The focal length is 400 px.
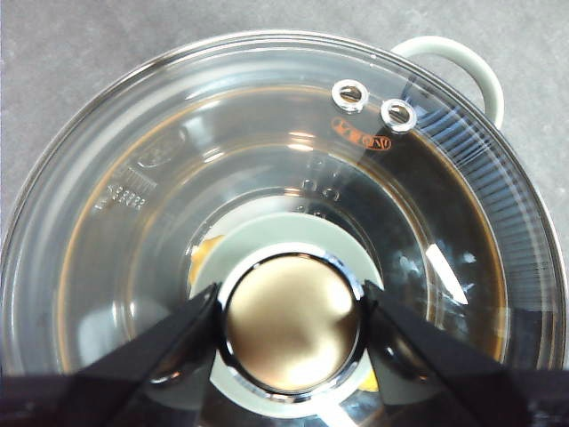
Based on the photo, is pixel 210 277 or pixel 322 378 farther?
pixel 210 277

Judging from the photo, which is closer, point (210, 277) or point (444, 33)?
point (210, 277)

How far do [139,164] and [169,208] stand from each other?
0.028 meters

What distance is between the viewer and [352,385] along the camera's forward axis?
0.148 meters

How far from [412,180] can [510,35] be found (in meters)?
0.230

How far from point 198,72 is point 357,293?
0.124 metres

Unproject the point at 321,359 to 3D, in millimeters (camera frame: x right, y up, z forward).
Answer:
(9, -44, 122)

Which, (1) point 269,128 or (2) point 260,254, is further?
(1) point 269,128

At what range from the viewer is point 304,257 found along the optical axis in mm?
125

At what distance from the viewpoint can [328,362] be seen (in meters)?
0.122

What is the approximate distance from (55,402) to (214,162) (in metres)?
0.149

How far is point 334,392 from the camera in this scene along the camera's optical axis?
0.138 m

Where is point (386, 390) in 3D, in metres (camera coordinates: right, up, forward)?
(0.029, -0.054, 0.125)

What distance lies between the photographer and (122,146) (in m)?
0.185

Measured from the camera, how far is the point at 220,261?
6.07 inches

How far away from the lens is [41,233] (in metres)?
0.173

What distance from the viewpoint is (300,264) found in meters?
0.124

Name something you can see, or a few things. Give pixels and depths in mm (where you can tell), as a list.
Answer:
- knob (292, 321): 123 mm
- glass lid (268, 132)
